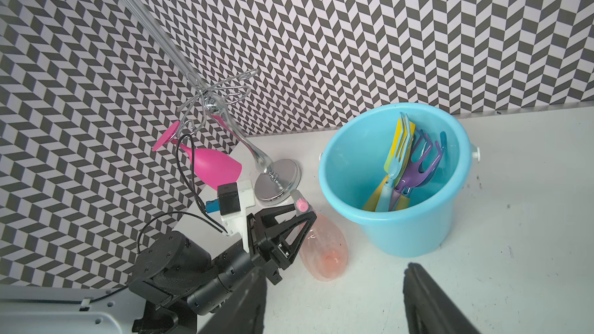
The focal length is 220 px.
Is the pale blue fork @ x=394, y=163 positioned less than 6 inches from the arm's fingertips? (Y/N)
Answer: N
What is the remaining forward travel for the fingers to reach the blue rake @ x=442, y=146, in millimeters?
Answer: ~250 millimeters
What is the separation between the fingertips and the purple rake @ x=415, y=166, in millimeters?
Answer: ~315 millimeters
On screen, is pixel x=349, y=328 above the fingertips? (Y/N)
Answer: N
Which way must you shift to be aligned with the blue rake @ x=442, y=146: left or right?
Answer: right
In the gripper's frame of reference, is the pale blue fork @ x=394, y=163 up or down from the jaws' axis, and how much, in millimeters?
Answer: down: 109 millimeters
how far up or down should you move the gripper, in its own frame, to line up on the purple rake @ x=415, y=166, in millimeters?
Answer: down: 103 millimeters
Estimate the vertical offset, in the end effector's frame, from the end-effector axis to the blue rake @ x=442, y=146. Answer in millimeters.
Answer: down: 65 millimeters
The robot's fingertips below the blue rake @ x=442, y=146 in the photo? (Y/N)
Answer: Y
